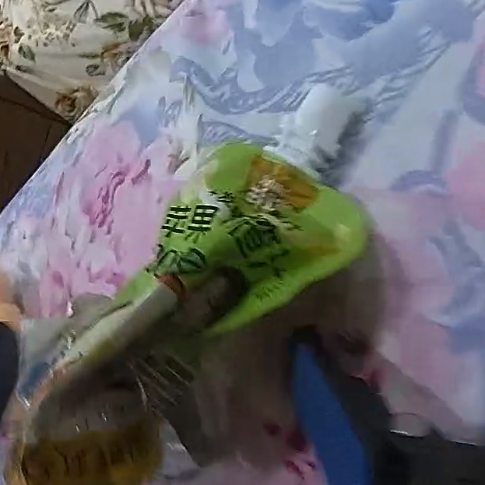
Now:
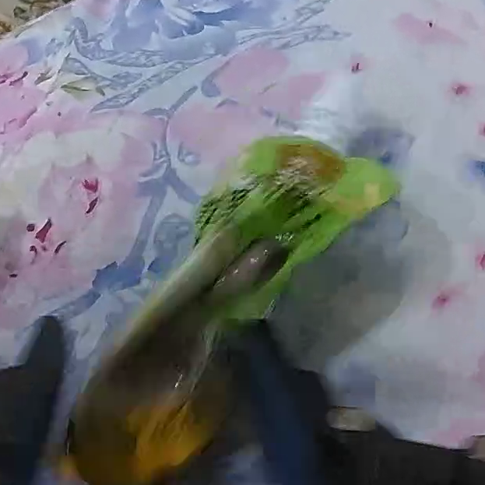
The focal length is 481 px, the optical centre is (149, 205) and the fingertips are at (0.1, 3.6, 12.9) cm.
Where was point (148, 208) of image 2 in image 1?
[484, 375]
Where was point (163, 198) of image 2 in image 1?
out of view
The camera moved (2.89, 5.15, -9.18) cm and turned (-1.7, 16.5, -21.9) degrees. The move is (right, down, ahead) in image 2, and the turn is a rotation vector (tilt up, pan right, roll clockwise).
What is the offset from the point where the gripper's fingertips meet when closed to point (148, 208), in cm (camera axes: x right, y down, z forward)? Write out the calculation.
Match in image 1: (484, 375)
Lens distortion: too large to triangulate
Estimated depth ≈ 18.6 cm
Right of the camera = (x − centre x) × depth ÷ focal length = (148 − 149) × 18.6 ÷ 481 = 0.0 cm
Down from the camera = (y − centre y) × depth ÷ focal length = (208 − 205) × 18.6 ÷ 481 = 0.1 cm
From the fingertips = (right, down, depth) − fingertips = (0.0, 0.1, 18.6) − (0.1, 3.6, 12.9) = (-0.1, -3.5, 5.7) cm
Would the fingertips close on that exact spot? no
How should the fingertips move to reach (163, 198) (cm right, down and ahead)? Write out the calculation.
Match in image 1: out of view, so can't triangulate
Estimated depth ≈ 18.5 cm
Right of the camera = (x − centre x) × depth ÷ focal length = (163 − 149) × 18.5 ÷ 481 = 0.5 cm
Down from the camera = (y − centre y) × depth ÷ focal length = (198 − 205) × 18.5 ÷ 481 = -0.3 cm
From the fingertips = (right, down, depth) − fingertips = (0.5, -0.3, 18.5) − (0.1, 3.6, 12.9) = (0.4, -3.9, 5.6) cm
Would the fingertips close on that exact spot? no
